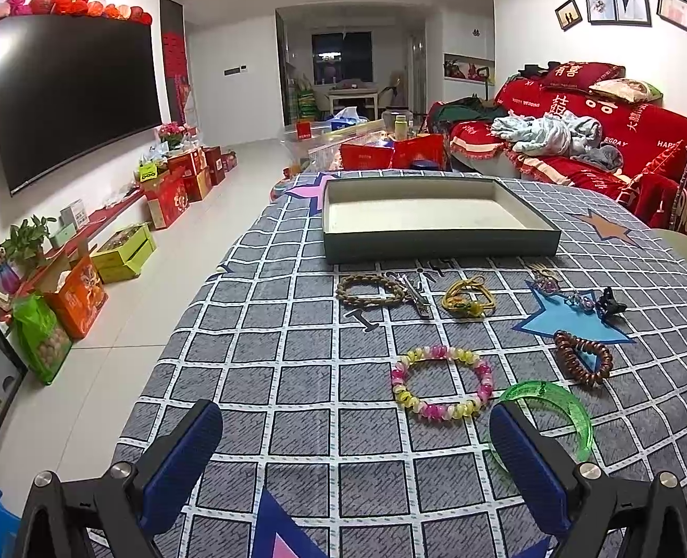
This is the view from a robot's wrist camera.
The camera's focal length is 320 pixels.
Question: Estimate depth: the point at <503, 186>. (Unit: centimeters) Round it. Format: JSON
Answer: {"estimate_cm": 47}

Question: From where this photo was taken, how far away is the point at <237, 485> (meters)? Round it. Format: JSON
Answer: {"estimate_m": 0.15}

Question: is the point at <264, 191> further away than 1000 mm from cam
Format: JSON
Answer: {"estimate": true}

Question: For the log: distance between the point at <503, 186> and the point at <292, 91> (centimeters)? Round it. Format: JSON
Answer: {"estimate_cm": 560}

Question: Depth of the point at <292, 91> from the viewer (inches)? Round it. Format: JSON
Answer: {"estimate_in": 194}

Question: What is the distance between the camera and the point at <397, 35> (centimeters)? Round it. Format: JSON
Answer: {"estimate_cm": 458}

